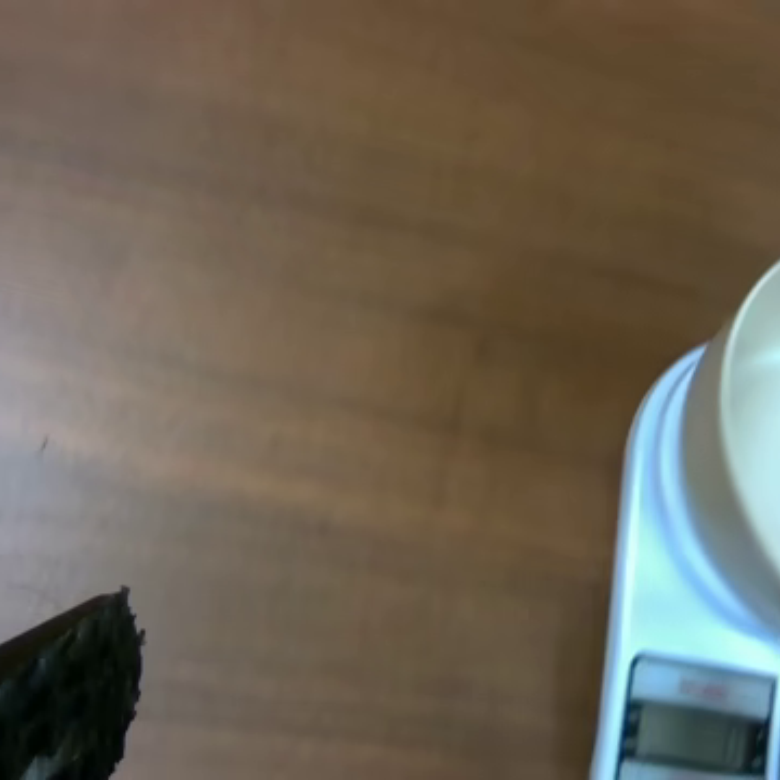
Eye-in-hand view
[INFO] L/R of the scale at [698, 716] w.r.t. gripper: right
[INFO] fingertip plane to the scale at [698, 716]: 12.9 centimetres
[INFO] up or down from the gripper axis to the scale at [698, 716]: down
